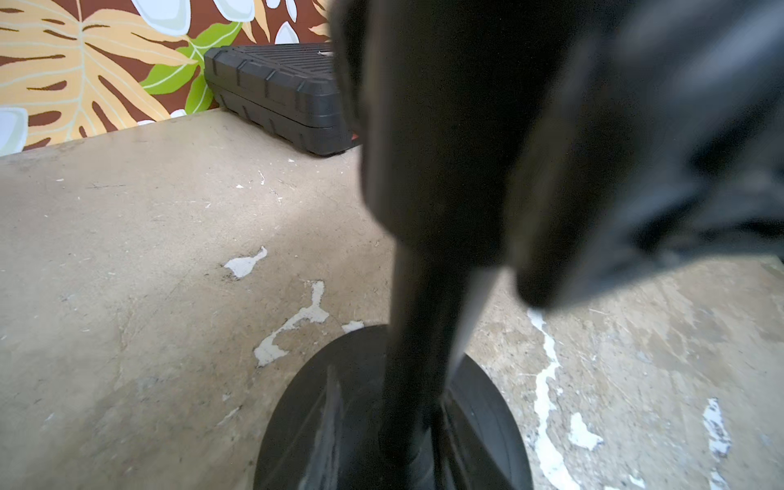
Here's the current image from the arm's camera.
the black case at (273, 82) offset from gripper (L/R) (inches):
left by 5.2
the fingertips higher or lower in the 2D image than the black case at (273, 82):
lower
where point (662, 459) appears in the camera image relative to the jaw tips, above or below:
below
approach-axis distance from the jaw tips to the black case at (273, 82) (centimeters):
29.8
